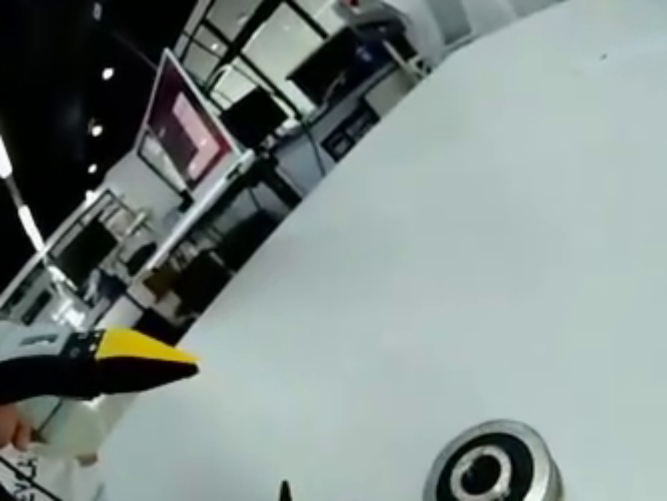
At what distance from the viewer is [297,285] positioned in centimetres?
39.2

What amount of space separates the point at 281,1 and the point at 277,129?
1321 millimetres

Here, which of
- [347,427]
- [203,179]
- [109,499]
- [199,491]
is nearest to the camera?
[347,427]

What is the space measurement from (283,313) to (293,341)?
57 mm

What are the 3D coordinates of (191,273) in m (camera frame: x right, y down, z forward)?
(-0.791, 0.115, 2.287)

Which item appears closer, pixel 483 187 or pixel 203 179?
pixel 483 187

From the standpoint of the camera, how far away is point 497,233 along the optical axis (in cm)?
23.4

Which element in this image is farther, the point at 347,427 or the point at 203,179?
the point at 203,179

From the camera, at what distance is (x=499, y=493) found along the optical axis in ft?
0.315

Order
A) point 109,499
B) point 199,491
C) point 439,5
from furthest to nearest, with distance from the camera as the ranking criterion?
point 439,5
point 109,499
point 199,491

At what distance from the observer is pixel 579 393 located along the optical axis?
12.3cm

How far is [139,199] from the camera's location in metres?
3.395

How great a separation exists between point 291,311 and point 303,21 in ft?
9.643

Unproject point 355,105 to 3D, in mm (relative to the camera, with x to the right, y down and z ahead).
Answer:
(105, -641, 1795)

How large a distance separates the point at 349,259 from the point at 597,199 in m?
0.209

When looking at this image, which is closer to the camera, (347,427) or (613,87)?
(347,427)

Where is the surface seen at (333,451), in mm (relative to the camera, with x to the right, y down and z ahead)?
(1, 93, 183)

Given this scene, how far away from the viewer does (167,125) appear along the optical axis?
2.322 ft

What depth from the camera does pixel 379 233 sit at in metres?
0.356

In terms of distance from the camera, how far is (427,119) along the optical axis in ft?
1.840

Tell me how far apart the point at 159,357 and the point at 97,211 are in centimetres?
367.8

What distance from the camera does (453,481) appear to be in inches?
4.27

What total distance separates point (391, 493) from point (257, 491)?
0.283 feet
